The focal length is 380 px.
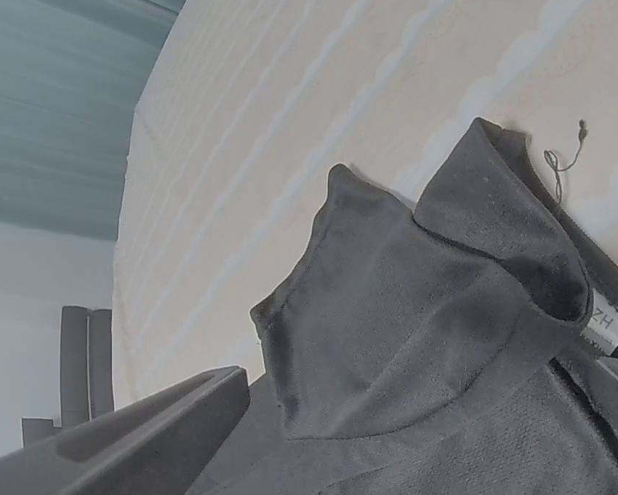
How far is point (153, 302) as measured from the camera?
2.076ft

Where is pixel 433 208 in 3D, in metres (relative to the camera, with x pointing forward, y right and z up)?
(0.160, 0.055, 0.016)

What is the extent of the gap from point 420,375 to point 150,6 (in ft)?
5.387

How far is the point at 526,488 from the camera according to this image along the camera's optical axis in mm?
115

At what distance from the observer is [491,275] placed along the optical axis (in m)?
0.133

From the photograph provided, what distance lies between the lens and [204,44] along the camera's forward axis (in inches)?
25.87

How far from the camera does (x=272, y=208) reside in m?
0.313

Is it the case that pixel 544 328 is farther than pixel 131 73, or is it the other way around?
pixel 131 73

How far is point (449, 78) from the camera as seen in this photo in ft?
0.568

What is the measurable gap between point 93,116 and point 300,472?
1933mm

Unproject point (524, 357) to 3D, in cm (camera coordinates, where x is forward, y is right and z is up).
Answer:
(11.4, 7.1, -4.0)

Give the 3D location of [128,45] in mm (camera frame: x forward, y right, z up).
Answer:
(1413, -793, 788)

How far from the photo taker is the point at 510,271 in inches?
5.00

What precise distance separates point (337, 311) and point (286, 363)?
6.3 centimetres

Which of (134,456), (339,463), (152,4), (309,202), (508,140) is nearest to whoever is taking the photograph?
(134,456)

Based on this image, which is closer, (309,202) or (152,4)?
(309,202)

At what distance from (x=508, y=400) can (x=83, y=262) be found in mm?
2729

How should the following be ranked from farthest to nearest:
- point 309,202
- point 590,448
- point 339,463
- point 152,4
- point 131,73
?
point 131,73 → point 152,4 → point 309,202 → point 339,463 → point 590,448

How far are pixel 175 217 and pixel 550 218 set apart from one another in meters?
0.538

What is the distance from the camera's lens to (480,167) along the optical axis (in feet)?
0.454

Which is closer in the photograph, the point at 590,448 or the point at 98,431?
the point at 98,431

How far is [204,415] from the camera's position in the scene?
86 millimetres

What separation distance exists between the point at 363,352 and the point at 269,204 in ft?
0.543
